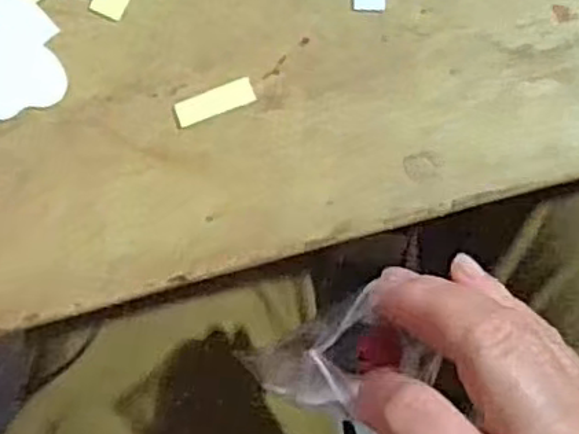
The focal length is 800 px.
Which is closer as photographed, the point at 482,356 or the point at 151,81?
the point at 482,356

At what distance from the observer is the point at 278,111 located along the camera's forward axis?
0.294 metres

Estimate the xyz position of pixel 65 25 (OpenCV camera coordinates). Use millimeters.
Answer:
(-81, -71, 298)

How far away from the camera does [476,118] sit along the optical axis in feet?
0.949

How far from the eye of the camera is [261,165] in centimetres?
29.3

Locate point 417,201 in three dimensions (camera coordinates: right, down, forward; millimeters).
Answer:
(47, -6, 290)

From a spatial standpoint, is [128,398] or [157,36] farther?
[128,398]

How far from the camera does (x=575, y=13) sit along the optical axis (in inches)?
11.44

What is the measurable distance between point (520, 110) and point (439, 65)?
0.035 metres

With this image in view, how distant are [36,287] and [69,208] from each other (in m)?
0.030

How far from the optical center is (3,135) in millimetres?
298

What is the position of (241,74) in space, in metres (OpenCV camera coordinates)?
(-0.017, -0.053, 0.296)

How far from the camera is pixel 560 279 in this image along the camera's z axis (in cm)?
38.2

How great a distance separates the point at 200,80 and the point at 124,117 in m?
0.030

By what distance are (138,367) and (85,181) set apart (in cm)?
13.0

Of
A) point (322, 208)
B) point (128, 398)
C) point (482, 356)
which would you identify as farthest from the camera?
point (128, 398)

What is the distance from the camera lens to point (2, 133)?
29.8 centimetres

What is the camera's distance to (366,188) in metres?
0.291

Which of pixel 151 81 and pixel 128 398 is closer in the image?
pixel 151 81

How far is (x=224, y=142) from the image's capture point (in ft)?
0.964

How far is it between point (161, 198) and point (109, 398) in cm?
13.9

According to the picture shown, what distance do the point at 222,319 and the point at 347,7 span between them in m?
0.179

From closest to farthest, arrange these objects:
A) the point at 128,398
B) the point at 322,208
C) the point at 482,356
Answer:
the point at 482,356, the point at 322,208, the point at 128,398
